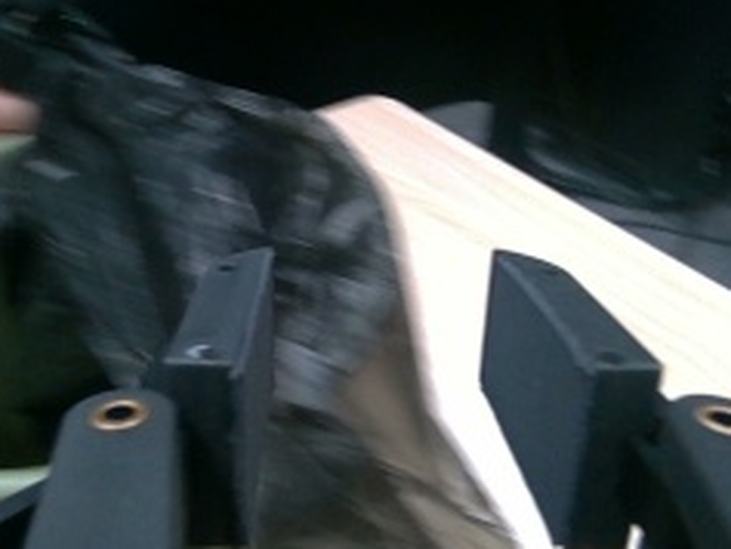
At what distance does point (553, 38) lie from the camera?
1.66 meters

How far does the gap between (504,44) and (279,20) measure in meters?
0.63

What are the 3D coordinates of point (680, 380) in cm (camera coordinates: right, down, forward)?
(20.3, 6.9, 45.4)

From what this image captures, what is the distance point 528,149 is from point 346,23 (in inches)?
27.07

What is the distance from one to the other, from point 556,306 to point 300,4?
4.428 ft

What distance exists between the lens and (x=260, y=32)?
4.253 ft

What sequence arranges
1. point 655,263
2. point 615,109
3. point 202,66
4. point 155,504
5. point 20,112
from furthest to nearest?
point 615,109 → point 202,66 → point 655,263 → point 20,112 → point 155,504

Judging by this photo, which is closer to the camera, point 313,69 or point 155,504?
point 155,504

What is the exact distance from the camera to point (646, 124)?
167.4 cm

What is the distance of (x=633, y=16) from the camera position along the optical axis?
1543 millimetres

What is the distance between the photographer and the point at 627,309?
507mm

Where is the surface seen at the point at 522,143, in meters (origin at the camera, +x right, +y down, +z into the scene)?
(0.420, -0.355, 1.836)

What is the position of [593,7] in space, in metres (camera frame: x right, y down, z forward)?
(0.529, -0.623, 1.583)

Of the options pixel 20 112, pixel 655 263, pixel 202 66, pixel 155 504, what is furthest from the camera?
pixel 202 66

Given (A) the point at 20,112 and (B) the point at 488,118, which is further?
(B) the point at 488,118

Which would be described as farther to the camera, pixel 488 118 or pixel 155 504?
pixel 488 118

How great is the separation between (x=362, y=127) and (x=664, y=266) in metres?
0.34

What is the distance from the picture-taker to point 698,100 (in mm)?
1568

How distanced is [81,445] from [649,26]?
171.3 cm

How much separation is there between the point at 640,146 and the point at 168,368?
1818 millimetres

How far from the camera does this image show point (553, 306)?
0.09 metres

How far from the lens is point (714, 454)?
6.6cm

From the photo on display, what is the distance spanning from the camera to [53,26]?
36.2 cm
